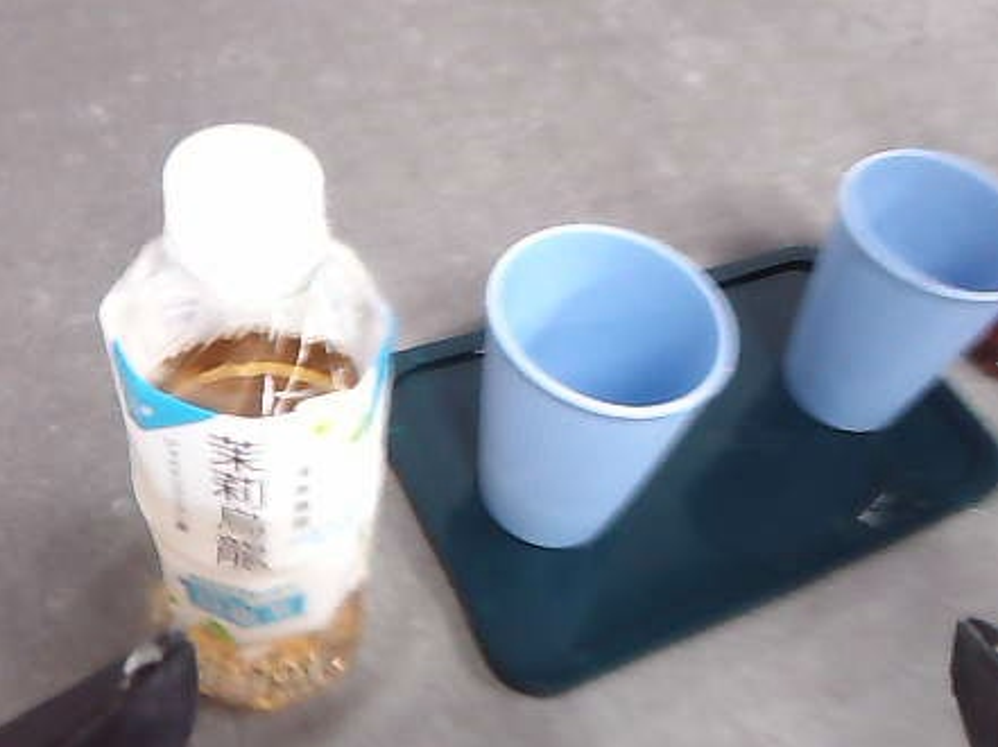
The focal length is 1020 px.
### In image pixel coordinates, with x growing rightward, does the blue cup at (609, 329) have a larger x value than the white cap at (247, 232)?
yes

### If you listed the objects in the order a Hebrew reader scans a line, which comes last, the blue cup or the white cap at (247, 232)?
the white cap

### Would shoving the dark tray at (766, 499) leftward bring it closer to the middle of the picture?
yes

